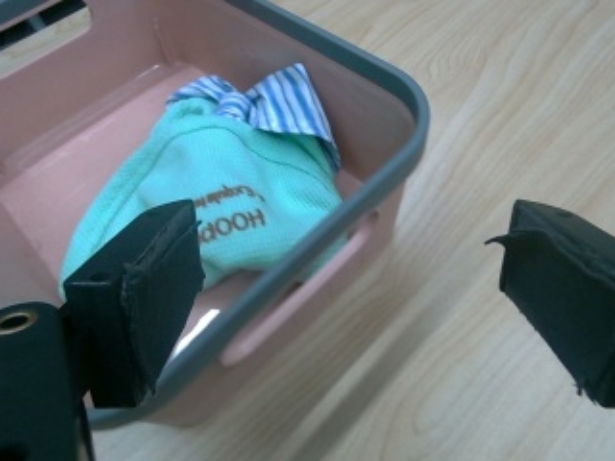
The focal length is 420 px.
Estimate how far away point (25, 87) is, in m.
0.29
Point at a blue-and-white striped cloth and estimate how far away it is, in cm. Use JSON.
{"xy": [279, 108], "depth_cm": 23.7}
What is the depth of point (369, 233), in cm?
20.0
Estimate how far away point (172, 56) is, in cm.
34.5
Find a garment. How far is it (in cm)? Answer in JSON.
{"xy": [237, 152], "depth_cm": 22.8}
